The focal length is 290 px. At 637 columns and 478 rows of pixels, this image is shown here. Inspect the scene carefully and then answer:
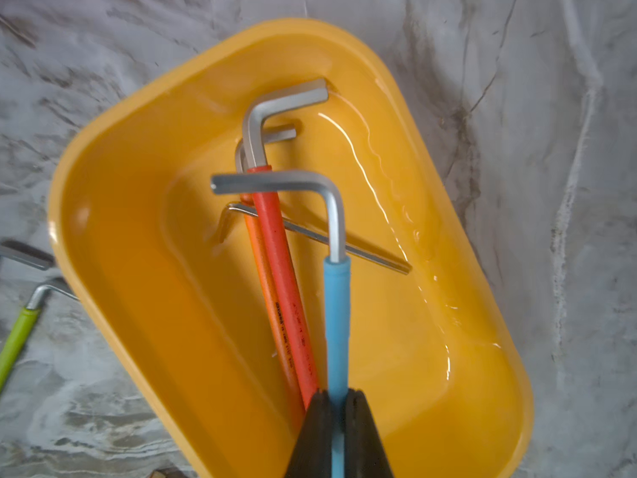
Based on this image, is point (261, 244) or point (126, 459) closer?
point (261, 244)

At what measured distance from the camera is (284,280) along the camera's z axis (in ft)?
0.567

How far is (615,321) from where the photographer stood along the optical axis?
0.207 metres

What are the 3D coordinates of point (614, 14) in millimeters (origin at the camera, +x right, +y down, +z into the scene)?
(205, -145, 185)

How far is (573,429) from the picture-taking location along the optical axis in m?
0.215

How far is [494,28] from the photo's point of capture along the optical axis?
7.28 inches

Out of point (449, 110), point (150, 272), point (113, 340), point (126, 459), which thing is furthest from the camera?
point (126, 459)

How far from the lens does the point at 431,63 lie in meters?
0.187

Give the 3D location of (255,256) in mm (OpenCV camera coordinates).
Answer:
(-40, 11, 187)

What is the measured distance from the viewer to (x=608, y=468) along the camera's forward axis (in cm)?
22.0

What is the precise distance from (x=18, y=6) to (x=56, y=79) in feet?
0.132

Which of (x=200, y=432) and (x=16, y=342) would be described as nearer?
(x=200, y=432)

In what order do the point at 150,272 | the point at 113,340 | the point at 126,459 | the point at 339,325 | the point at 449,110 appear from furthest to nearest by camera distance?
the point at 126,459 > the point at 449,110 > the point at 150,272 > the point at 113,340 > the point at 339,325

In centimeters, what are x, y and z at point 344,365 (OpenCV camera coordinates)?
(0.8, 3.5, 8.5)

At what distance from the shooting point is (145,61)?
186 millimetres

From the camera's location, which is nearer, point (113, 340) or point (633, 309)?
point (113, 340)

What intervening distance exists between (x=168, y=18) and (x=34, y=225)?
14.7cm

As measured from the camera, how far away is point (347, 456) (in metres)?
0.068

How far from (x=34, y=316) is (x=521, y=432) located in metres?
0.297

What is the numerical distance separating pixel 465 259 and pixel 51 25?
26.6cm

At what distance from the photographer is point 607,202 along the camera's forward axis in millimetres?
197

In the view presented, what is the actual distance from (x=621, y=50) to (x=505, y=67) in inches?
3.41

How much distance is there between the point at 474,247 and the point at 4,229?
0.309 m
